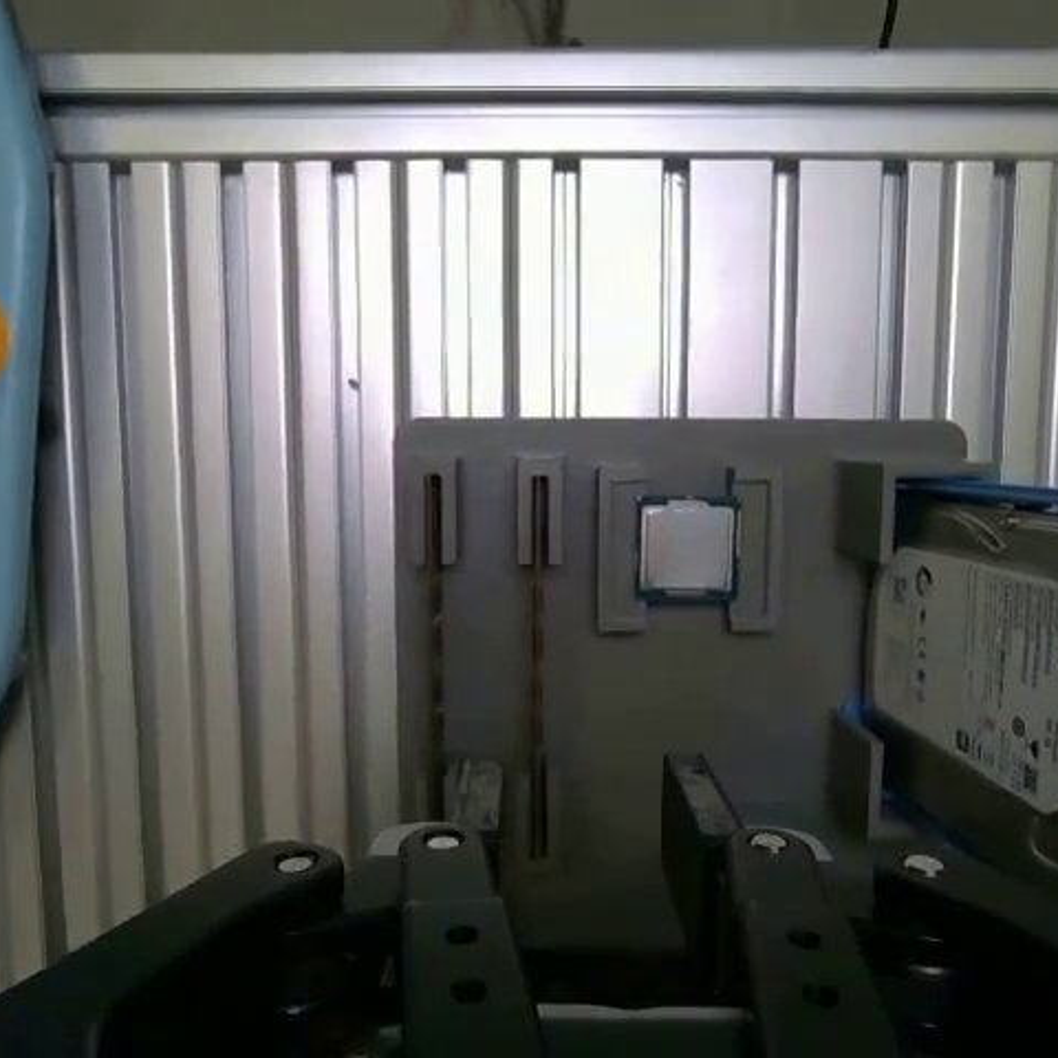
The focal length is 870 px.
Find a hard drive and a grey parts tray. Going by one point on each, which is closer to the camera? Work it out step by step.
Hard drive: pixel (1041, 627), depth ≈ 21.5 cm
Grey parts tray: pixel (631, 594), depth ≈ 30.9 cm
Depths: 21.5 < 30.9
Closer to the camera: hard drive
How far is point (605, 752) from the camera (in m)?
0.323
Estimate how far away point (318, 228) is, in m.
0.313
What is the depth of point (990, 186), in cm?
31.1
